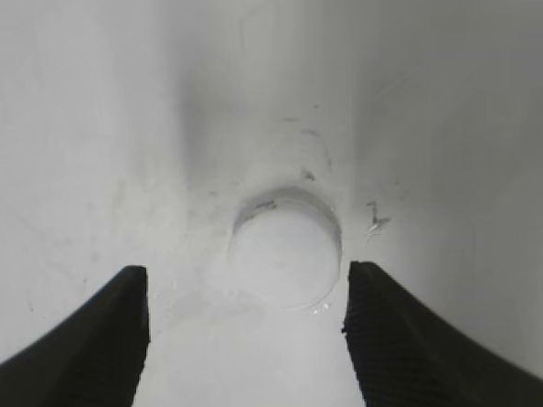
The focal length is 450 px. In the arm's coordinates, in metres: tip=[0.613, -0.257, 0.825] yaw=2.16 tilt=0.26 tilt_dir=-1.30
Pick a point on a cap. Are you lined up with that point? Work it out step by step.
Cap: at (285, 249)
Spot straight below the gripper: (270, 244)
Offset right in the picture ≈ 0.005 m
Offset up in the picture ≈ -0.002 m
Picture right, in the arm's axes = (cos(yaw), sin(yaw)) = (cos(2.16), sin(2.16)) = (-0.556, 0.831)
Picture up, in the arm's axes = (-sin(yaw), cos(yaw)) = (-0.831, -0.556)
Move = offset right × picture right + offset up × picture up = 0.005 × (-0.556, 0.831) + (-0.002) × (-0.831, -0.556) = (-0.001, 0.005) m
New position = tip + move = (0.613, -0.257) + (-0.001, 0.005) = (0.612, -0.252) m
Length of the move = √((-0.001)² + 0.005²) = 0.005 m
Lined up (within 0.02 m)? 0.005 < 0.02, so yes
